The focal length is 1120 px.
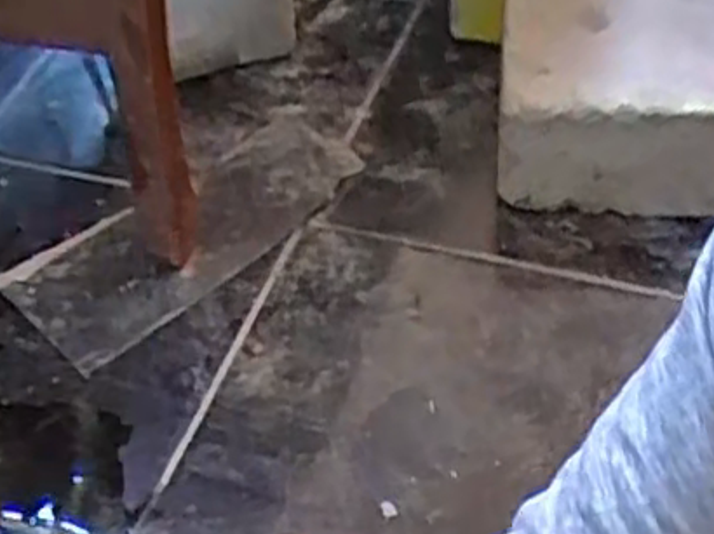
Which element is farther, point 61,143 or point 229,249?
point 61,143

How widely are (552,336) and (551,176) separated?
116mm

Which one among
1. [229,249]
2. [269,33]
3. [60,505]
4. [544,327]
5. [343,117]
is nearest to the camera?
[60,505]

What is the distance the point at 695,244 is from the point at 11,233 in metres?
0.502

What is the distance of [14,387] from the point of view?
30.02 inches

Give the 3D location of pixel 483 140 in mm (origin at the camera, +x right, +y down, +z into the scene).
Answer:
(101, -102, 905)

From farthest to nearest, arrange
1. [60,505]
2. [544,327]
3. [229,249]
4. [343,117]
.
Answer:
[343,117] > [229,249] > [544,327] > [60,505]

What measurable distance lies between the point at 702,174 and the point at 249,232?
327 mm

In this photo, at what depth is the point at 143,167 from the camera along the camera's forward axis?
32.35 inches

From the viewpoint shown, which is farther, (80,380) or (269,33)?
(269,33)

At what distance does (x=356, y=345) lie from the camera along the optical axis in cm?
76.1

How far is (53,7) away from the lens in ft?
2.303

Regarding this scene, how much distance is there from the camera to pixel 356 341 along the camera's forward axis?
76.4 centimetres

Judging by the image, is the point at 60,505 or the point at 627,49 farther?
the point at 627,49

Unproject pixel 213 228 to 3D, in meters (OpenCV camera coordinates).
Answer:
(-0.106, -0.028, 0.832)

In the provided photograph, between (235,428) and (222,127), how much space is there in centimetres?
28.8

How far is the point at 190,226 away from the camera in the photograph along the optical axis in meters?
0.826

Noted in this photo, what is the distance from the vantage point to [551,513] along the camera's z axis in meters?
0.326

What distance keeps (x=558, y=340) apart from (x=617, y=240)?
99 mm

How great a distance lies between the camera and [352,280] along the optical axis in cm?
80.3

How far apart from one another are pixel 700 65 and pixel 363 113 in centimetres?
27.1

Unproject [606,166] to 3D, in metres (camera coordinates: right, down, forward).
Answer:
(0.171, -0.069, 0.770)

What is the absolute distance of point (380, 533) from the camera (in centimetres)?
65.7
